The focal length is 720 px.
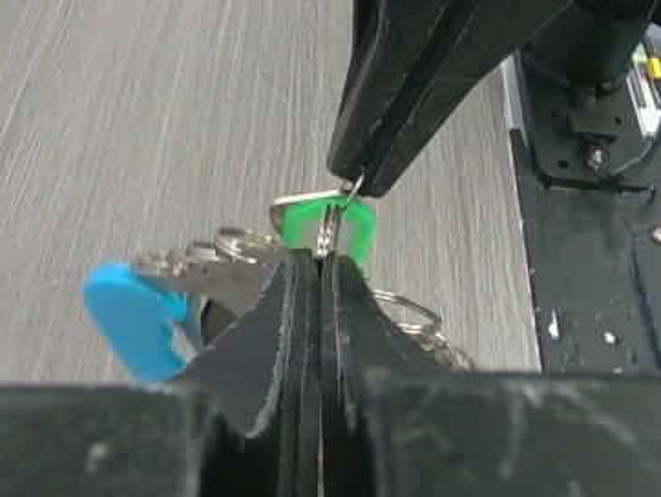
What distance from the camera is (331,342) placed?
9.5 cm

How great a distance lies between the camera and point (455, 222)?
0.385 meters

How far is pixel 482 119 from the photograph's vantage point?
0.430 meters

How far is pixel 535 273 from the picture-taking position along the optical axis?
373mm

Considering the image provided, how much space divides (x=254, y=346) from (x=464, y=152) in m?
0.338

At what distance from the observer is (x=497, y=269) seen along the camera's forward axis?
0.372 metres

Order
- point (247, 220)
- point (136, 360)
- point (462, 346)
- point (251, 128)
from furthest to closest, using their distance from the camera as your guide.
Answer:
point (251, 128), point (247, 220), point (462, 346), point (136, 360)

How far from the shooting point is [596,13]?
0.390 m

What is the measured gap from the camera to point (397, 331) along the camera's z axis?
0.328 ft

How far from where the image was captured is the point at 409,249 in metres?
0.372

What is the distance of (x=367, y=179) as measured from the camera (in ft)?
0.505

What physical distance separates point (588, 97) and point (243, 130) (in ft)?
0.689

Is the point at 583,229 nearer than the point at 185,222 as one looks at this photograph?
No

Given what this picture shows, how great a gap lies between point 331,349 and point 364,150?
66 millimetres

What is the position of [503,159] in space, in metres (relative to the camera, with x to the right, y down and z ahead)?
(0.100, -0.052, 0.414)

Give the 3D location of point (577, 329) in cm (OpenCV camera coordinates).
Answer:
(12.2, 4.0, 35.8)

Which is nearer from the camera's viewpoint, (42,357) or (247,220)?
(42,357)

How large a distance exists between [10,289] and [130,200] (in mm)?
72

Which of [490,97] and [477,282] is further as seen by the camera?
[490,97]

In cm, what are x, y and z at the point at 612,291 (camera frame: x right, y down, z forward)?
(14.6, 2.2, 37.2)

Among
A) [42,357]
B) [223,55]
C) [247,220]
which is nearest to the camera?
[42,357]

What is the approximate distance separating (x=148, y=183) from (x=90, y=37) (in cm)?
12.0

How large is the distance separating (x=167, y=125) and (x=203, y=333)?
22.4 cm
